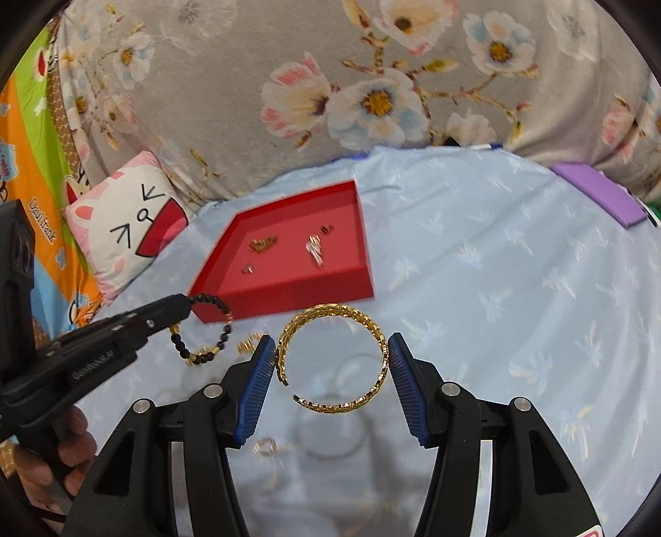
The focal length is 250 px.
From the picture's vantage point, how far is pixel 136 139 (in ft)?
1.771

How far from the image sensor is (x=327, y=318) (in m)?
0.282

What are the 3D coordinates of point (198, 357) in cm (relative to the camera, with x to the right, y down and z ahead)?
(-16.8, 10.0, 27.9)

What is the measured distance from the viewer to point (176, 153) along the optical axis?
568mm

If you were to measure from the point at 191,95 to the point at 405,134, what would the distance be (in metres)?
0.524

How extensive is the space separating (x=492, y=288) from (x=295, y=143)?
20.87 inches

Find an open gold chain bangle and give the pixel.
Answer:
[330, 310]

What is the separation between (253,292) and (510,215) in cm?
37.9

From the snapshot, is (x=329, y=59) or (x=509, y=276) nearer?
(x=509, y=276)

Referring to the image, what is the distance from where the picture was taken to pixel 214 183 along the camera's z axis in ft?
2.124

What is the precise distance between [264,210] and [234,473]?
43.3 centimetres

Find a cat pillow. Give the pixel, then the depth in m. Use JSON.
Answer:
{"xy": [127, 222], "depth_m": 0.504}

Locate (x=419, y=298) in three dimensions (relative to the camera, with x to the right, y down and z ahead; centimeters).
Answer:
(9.5, 2.2, 26.5)

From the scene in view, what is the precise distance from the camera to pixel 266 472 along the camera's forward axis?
166mm

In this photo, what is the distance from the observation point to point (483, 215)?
0.340 m

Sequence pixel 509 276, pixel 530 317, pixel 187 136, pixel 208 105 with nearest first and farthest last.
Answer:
pixel 530 317 < pixel 509 276 < pixel 208 105 < pixel 187 136

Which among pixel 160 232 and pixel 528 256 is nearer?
pixel 528 256

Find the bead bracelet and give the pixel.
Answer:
(225,331)

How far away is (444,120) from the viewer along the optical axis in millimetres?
459

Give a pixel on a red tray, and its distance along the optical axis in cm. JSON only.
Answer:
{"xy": [289, 303], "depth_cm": 29.3}

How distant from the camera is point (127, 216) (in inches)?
19.78
